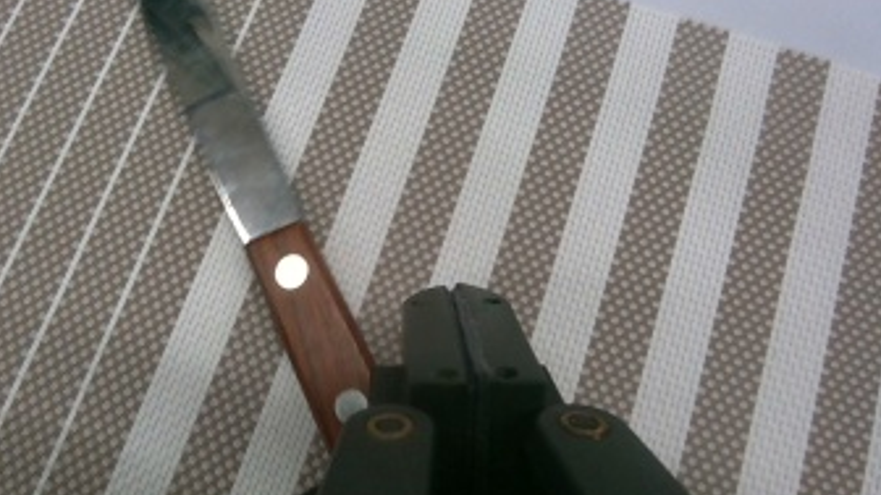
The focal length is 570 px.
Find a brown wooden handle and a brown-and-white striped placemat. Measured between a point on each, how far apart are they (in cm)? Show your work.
Brown wooden handle: at (318, 333), depth ≈ 10.3 cm
Brown-and-white striped placemat: at (562, 150), depth ≈ 11.9 cm
Difference in the image plane ≈ 6.2 cm
Depth difference = 11.9 − 10.3 = 1.6 cm
Straight-line distance = √(difference in the image plane² + depth difference²) = √(6.2² + 1.6²) = 6.4 cm
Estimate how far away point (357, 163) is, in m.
0.118
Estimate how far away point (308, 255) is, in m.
0.106
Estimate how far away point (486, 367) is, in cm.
7.5
